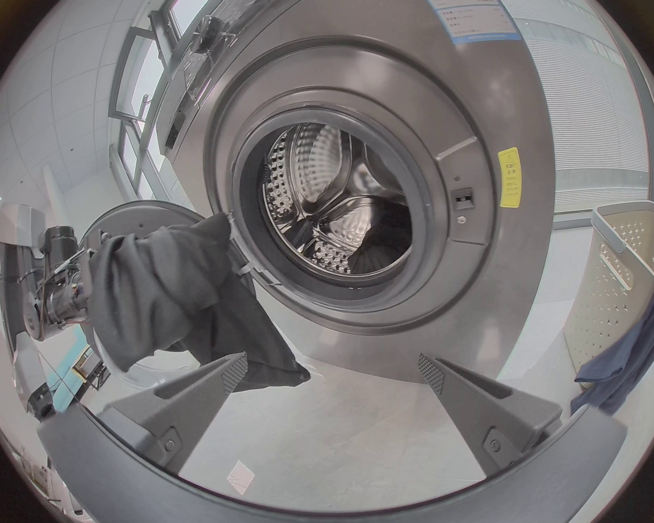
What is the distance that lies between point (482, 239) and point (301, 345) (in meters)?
0.555

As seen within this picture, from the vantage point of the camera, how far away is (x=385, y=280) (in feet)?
1.041

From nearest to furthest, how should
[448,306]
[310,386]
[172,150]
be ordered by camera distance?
1. [448,306]
2. [172,150]
3. [310,386]

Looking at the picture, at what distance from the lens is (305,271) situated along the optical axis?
1.364 feet

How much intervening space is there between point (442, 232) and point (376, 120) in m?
0.135

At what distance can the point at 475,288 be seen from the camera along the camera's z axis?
0.625ft

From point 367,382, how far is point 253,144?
24.40 inches

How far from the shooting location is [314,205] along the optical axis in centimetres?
58.7

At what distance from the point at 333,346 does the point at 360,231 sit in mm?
353

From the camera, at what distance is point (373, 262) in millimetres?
485

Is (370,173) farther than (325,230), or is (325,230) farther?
(325,230)

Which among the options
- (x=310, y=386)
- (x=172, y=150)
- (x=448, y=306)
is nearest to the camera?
(x=448, y=306)

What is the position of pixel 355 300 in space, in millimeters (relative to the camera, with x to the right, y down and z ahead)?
(51, 69, 325)

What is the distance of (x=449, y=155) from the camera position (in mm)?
135

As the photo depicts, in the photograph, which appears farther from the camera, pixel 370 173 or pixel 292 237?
pixel 292 237

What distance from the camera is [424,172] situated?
157 mm

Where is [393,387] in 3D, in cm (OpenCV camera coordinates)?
(18.4, 35.1, 43.1)

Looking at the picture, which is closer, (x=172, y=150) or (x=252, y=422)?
(x=172, y=150)

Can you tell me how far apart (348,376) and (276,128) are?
632 mm

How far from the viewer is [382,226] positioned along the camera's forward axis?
518 mm

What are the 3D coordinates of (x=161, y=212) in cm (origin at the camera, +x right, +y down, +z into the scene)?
(-31.5, -9.3, 27.1)

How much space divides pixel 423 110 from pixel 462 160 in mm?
57

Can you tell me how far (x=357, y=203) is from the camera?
516mm
